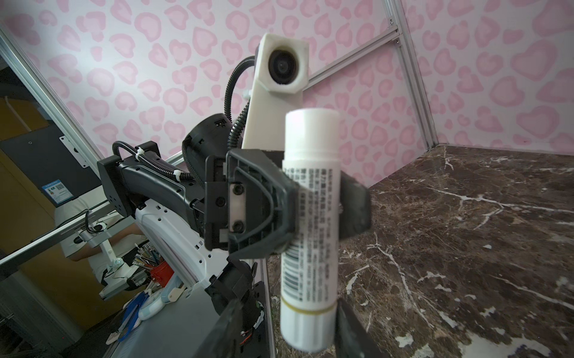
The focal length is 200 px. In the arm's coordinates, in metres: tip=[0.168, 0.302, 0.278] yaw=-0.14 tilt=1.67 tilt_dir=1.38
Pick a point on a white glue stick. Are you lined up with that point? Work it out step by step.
White glue stick: at (311, 164)
Spot straight below the gripper: below the image
Error right in the image ≈ 0.037 m
Error up in the image ≈ 0.004 m
Image right, in the arm's axes = (cos(yaw), sin(yaw)) = (cos(-0.14), sin(-0.14)) = (0.990, -0.140)
Image up, in the arm's axes = (-sin(yaw), cos(yaw)) = (0.140, 0.990)
Move = error right × image right + error up × image up = 0.037 × (0.990, -0.140) + 0.004 × (0.140, 0.990) = (0.037, -0.001) m
Goal = tip + move = (0.168, 0.302) + (0.037, -0.001) = (0.205, 0.301) m
Length of the move = √(0.037² + (-0.001)²) = 0.037 m
Lined up (within 0.02 m)? 0.037 ≥ 0.02, so no
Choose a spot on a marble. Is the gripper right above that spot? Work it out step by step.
Marble: at (461, 262)
Spot straight below the gripper: below the image
Error right in the image ≈ 0.190 m
Error up in the image ≈ 0.201 m
Image right, in the arm's axes = (cos(yaw), sin(yaw)) = (cos(-0.14), sin(-0.14)) = (0.990, -0.140)
Image up, in the arm's axes = (-sin(yaw), cos(yaw)) = (0.140, 0.990)
Move = error right × image right + error up × image up = 0.190 × (0.990, -0.140) + 0.201 × (0.140, 0.990) = (0.216, 0.172) m
Goal = tip + move = (0.168, 0.302) + (0.216, 0.172) = (0.384, 0.474) m
Length of the move = √(0.216² + 0.172²) = 0.276 m
Lined up (within 0.02 m)? 0.276 ≥ 0.02, so no
